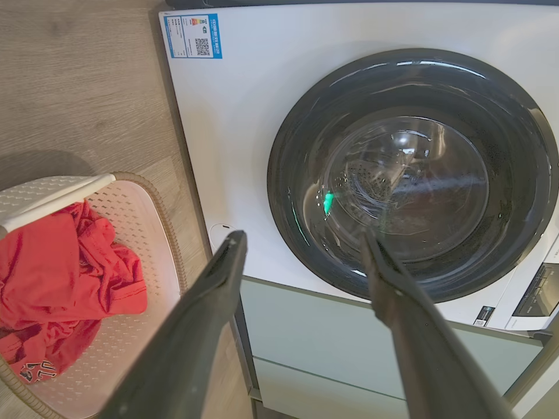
Given 800 mm, is the point at (113, 127) nearer the camera than that?
yep
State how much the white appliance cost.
I can't tell what it cost from the photo.
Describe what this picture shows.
A two-fingered gripper is in front of a white front-loading washing machine with a dark round door, beside a pale pink basket holding red fabric on a wood-look floor.
Of the point at (110, 384) and the point at (350, 169), which has the smaller depth?
The point at (110, 384), it seems.
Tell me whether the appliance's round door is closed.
Yes, it is closed.
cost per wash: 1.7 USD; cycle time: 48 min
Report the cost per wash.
The cost per wash is 1.7 USD.
Which of the two, the point at (237, 363) or the basket at (137, 233), is further from the camera?
That's the point at (237, 363).
Camera distance of the point at (374, 220)? In millimetres, please.
Depth: 565 mm.
